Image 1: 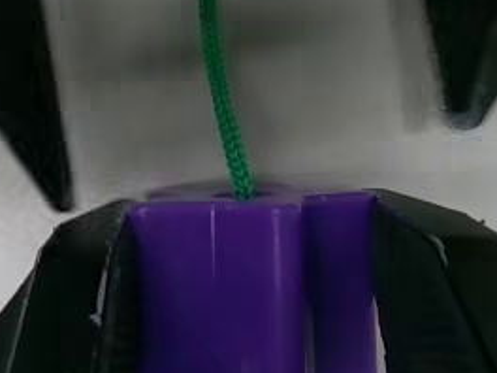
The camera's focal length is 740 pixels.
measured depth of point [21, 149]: 7.7 cm
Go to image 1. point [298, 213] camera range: 8.8 cm
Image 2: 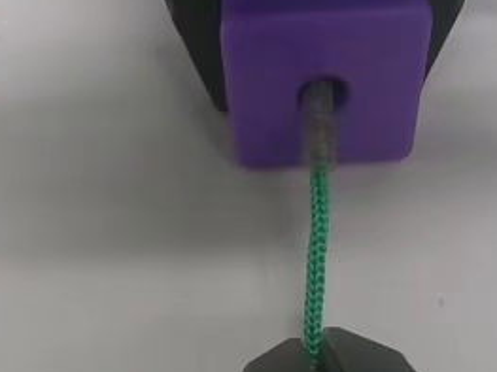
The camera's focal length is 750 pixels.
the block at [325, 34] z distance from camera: 10.8 cm
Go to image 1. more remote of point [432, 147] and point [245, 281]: point [432, 147]
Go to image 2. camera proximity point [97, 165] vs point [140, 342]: point [140, 342]
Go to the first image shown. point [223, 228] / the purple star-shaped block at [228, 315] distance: 1.0 cm
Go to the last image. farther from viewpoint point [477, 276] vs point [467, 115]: point [467, 115]
